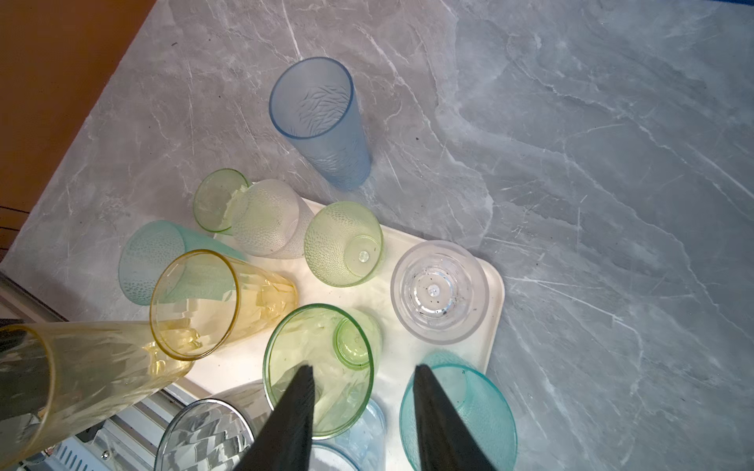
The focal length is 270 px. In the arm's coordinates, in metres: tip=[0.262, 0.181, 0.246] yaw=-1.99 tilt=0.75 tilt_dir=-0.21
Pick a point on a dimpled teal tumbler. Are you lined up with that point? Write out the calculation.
Dimpled teal tumbler: at (477, 399)
Spot straight below the gripper: (404, 326)
Error right in the picture ≈ 0.056 m
Error up in the picture ≈ -0.038 m
Picture right, in the arm's axes = (cos(yaw), sin(yaw)) = (cos(-1.99), sin(-1.99)) = (-0.407, -0.913)
Picture up, in the arm's axes = (-sin(yaw), cos(yaw)) = (0.913, -0.407)
Move = error right × picture right + error up × picture up = 0.056 × (-0.407, -0.913) + (-0.038) × (0.913, -0.407) = (-0.057, -0.036) m
New position = tip + move = (0.262, 0.181) + (-0.057, -0.036) = (0.205, 0.145) m
Distance to move = √((-0.057)² + (-0.036)²) = 0.067 m
Lined up (within 0.02 m)? 0.067 ≥ 0.02, so no
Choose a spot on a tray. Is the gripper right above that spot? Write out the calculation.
Tray: at (231, 367)
Spot straight below the gripper: (404, 326)
Error right in the picture ≈ -0.223 m
Error up in the picture ≈ -0.048 m
Picture right, in the arm's axes = (cos(yaw), sin(yaw)) = (cos(-1.99), sin(-1.99)) = (-0.407, -0.913)
Picture up, in the arm's axes = (-sin(yaw), cos(yaw)) = (0.913, -0.407)
Move = error right × picture right + error up × picture up = -0.223 × (-0.407, -0.913) + (-0.048) × (0.913, -0.407) = (0.047, 0.223) m
New position = tip + move = (0.262, 0.181) + (0.047, 0.223) = (0.309, 0.404) m
Distance to move = √(0.047² + 0.223²) = 0.228 m
Lined up (within 0.02 m)? 0.228 ≥ 0.02, so no
